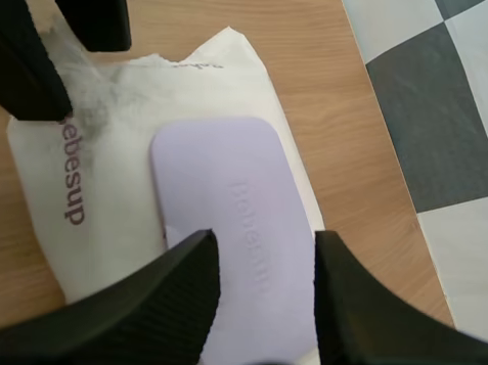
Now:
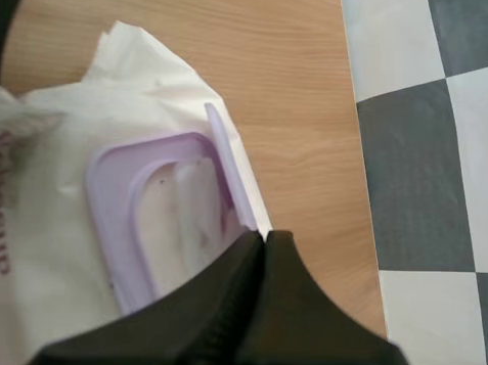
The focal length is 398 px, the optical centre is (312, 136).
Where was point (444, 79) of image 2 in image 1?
[443, 22]
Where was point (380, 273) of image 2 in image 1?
[418, 215]
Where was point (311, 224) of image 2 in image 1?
[347, 177]
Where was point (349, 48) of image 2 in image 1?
[348, 16]
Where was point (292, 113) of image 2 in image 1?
[309, 81]
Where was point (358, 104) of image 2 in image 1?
[367, 65]
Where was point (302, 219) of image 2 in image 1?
[337, 173]
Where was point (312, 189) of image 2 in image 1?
[341, 146]
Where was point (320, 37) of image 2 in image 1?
[320, 9]
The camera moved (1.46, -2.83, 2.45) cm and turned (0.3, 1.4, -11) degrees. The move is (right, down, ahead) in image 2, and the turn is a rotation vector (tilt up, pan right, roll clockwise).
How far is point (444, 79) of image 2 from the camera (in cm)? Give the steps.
Match in image 1: (443, 22)
Lens distortion: small
Corrected for the turn = (443, 22) rotated by (-0.3, -1.4, 11) degrees = (451, 51)
Disparity in y = 51 − 79 = -28 px
Pixels from centre = 51 − 136 = -85 px
Depth = (focal length × move down − pixels from centre × move ahead) / disparity = (398 × (-2.83) − (-85) × 2.45) / (-28) = (-1126.34 − (-208.25)) / (-28) = -918.09 / (-28) = 32.8 cm
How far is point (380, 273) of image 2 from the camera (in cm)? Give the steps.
Match in image 1: (418, 215)
Lens distortion: small
Corrected for the turn = (418, 215) rotated by (-0.3, -1.4, 11) degrees = (391, 234)
Disparity in y = 234 − 273 = -39 px
Pixels from centre = 234 − 136 = 98 px
Depth = (focal length × move down − pixels from centre × move ahead) / disparity = (398 × (-2.83) − 98 × 2.45) / (-39) = (-1126.34 − 240.1) / (-39) = -1366.44 / (-39) = 35.0 cm
